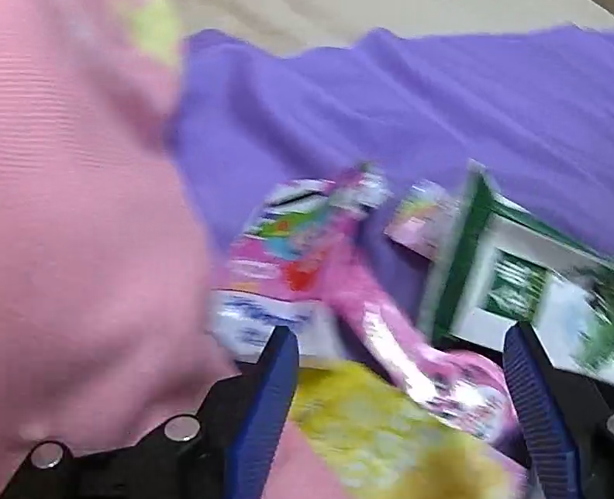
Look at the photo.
(1) From this vantage point, how far off is the spot at 271,201?
a. 0.22 m
b. 0.75 m
c. 1.36 m
d. 0.41 m
Solution: a
(2) Tell which is farther away: the spot at 328,7 or the spot at 405,360.
a. the spot at 328,7
b. the spot at 405,360
Solution: a
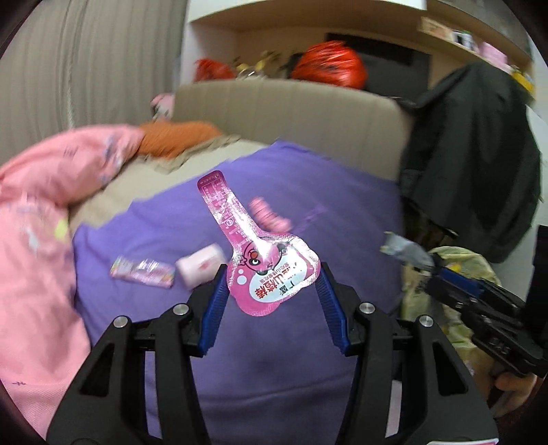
(3) From this vantage point, how far off is the spot at 259,246?
a. 0.36 m
b. 0.12 m
c. 0.07 m
d. 0.21 m
Solution: b
(4) Tell which is farther away: the spot at 299,225 or the spot at 150,195.
a. the spot at 150,195
b. the spot at 299,225
Solution: a
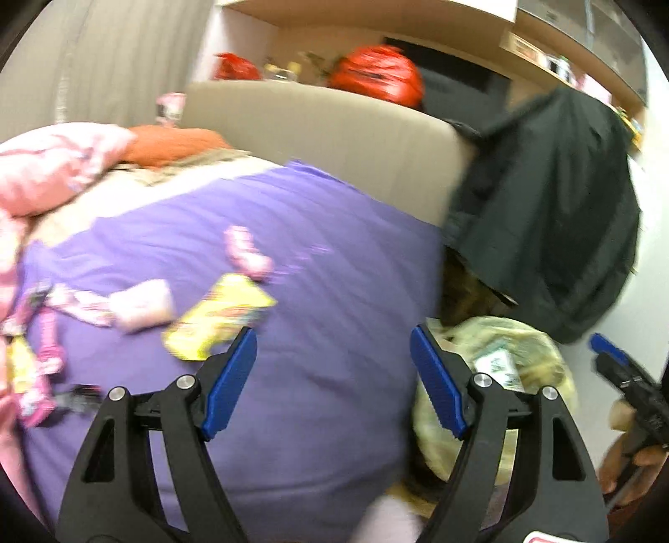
(5) From this vantage point, how far off is the spot at 263,379?
a. 0.23 m
b. 0.36 m
c. 0.15 m
d. 0.10 m
Solution: a
(6) Tell which is farther away: the spot at 442,376 or the spot at 129,276.
a. the spot at 129,276
b. the spot at 442,376
Solution: a
